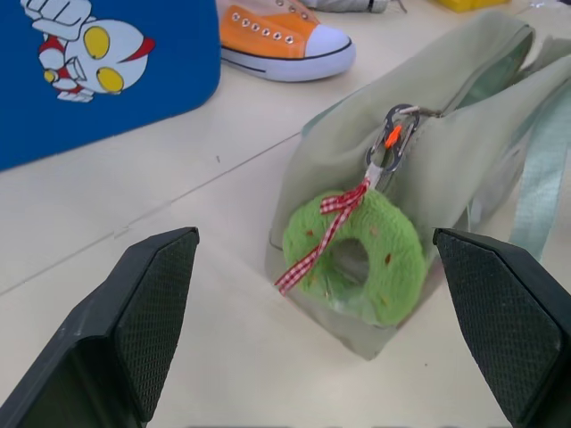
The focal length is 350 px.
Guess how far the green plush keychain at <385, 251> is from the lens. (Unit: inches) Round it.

5 inches.

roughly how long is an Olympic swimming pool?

50 meters

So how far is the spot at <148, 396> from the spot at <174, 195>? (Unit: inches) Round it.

10 inches.

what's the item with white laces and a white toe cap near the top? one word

Shoe

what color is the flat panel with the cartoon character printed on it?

It's blue.

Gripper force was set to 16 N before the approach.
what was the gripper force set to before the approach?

16 N

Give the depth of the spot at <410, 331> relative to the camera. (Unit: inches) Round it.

9 inches.

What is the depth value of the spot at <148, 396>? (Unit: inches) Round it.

3 inches.

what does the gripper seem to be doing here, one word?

Grasping

